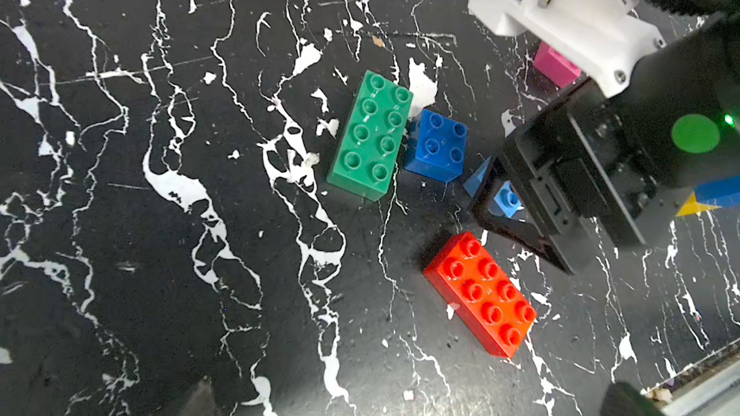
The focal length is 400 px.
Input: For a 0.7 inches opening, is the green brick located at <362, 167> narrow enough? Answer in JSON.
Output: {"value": false}
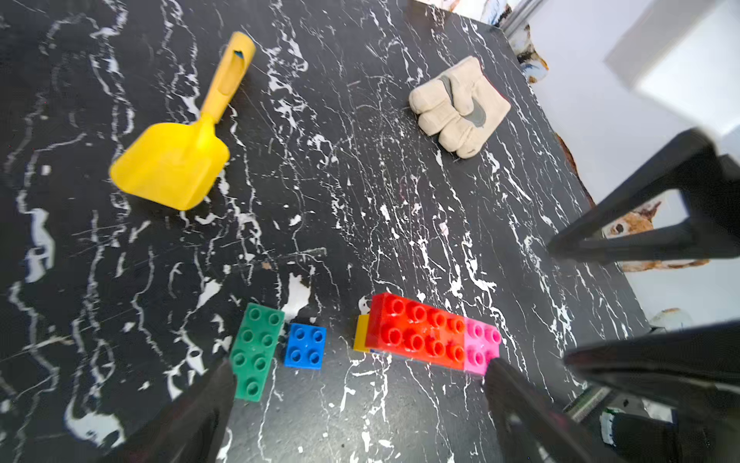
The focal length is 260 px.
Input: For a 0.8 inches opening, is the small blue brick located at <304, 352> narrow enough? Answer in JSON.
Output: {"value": false}
